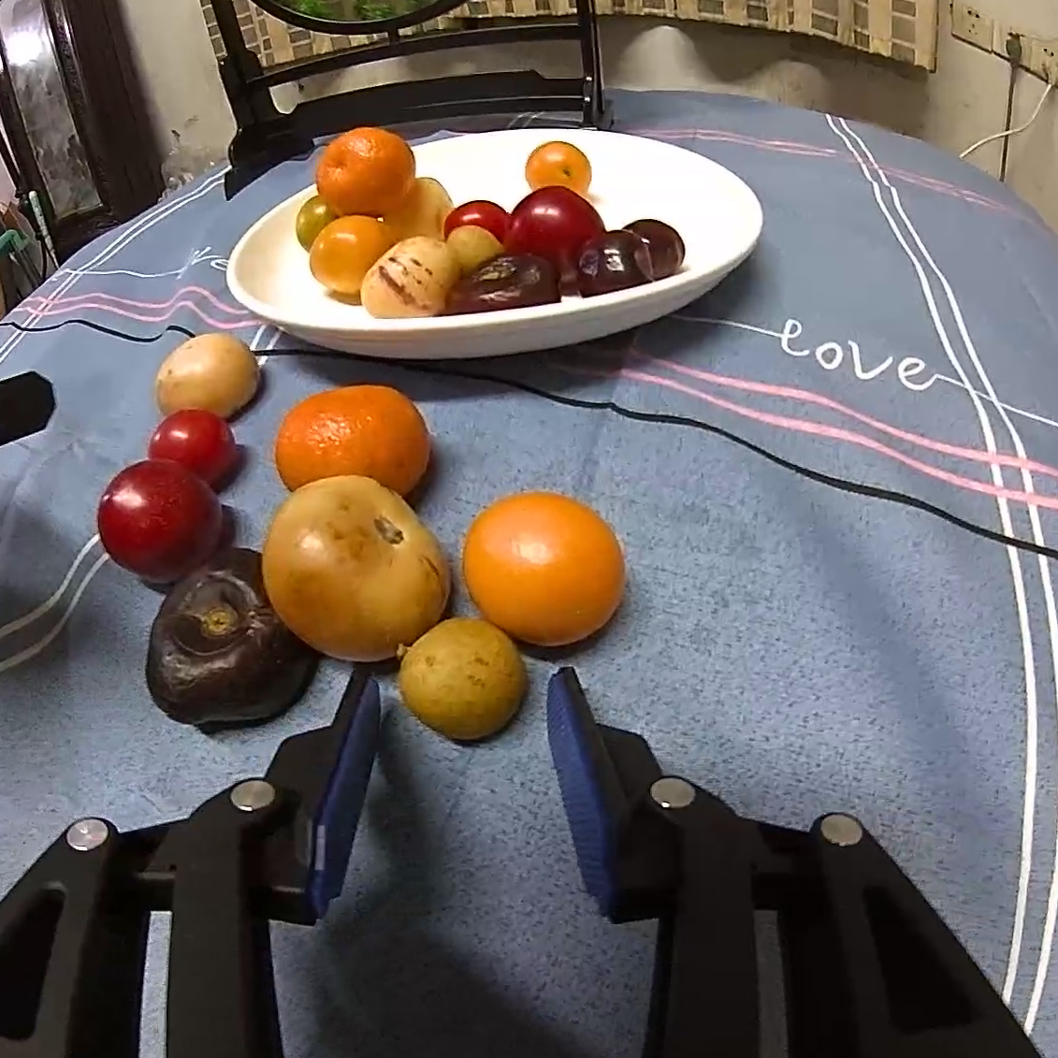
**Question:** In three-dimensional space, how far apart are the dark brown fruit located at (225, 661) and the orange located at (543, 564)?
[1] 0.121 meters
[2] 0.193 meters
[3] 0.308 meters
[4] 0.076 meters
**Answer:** [4]

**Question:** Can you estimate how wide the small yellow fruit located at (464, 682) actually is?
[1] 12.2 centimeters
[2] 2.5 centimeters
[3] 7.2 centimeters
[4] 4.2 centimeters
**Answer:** [2]

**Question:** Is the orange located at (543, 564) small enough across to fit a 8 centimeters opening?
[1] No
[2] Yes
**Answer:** [2]

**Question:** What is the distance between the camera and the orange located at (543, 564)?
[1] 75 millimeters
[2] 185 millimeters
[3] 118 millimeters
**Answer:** [3]

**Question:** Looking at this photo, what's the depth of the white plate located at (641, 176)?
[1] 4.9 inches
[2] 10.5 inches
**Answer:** [2]

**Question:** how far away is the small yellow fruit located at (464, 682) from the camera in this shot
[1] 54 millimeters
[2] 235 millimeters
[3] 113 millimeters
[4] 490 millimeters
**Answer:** [3]

